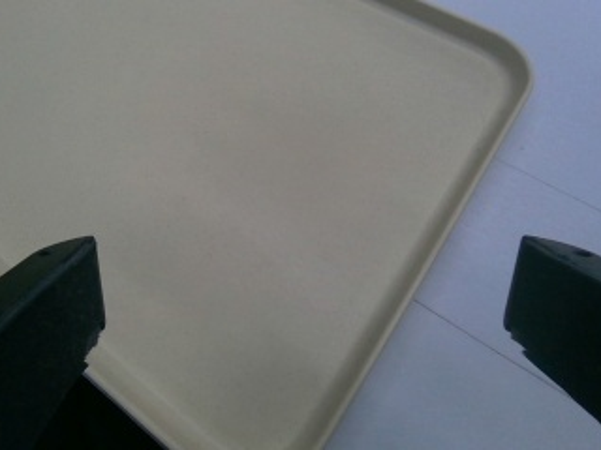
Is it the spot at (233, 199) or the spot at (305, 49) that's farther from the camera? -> The spot at (305, 49)
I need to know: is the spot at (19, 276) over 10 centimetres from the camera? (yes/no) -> No
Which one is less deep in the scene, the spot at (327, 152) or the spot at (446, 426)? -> The spot at (446, 426)
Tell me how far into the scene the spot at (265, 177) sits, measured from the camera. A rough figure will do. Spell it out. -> Twenty-one centimetres
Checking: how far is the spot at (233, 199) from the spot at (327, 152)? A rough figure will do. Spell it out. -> Six centimetres
